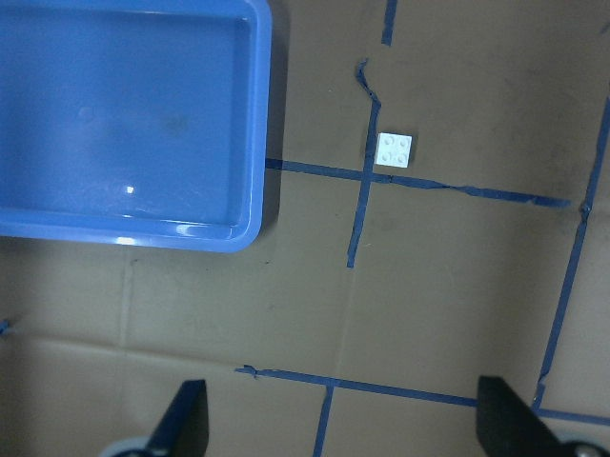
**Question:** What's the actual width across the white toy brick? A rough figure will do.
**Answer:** 3cm.

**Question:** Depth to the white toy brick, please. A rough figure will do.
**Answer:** 45cm.

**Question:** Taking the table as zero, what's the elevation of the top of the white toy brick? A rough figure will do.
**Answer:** 2cm.

